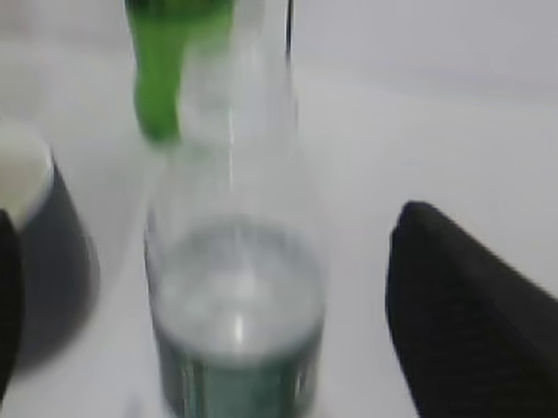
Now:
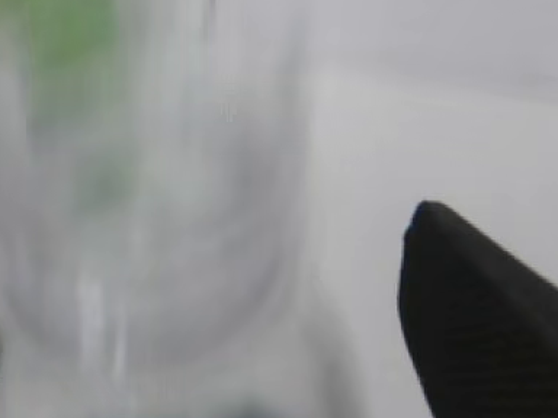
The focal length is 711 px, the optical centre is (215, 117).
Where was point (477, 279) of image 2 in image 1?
on the gripper
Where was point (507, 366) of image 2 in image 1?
on the gripper
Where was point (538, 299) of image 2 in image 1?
on the gripper
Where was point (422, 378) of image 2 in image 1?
on the gripper
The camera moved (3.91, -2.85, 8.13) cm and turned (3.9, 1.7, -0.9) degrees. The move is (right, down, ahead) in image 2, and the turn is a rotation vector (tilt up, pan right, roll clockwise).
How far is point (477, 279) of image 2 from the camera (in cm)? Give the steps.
Match in image 1: it moves with the camera, so can't triangulate
Depth ≈ 9.3 cm
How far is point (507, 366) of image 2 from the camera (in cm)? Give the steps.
Match in image 1: it moves with the camera, so can't triangulate
Depth ≈ 8.5 cm
